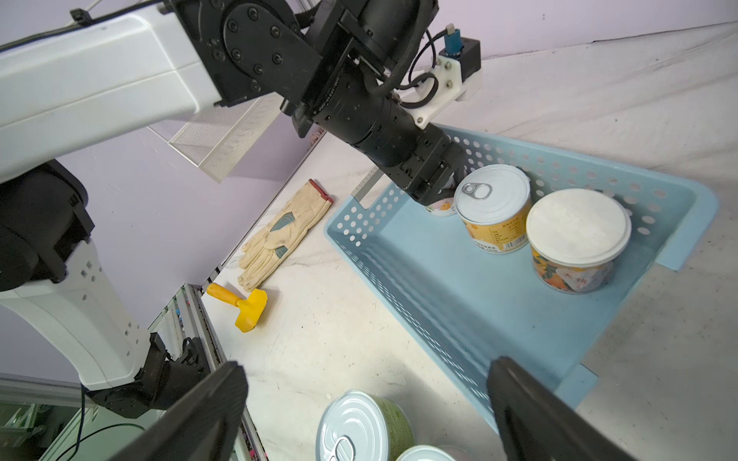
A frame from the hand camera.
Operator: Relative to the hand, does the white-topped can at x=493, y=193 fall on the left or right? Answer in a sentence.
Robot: I'm going with right.
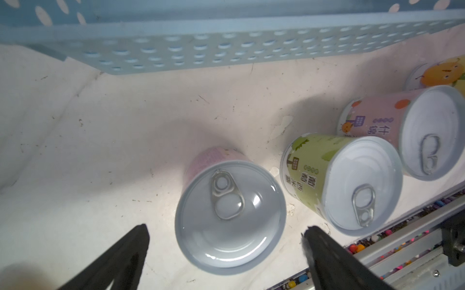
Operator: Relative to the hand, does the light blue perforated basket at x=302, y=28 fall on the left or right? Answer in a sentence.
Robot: I'm going with right.
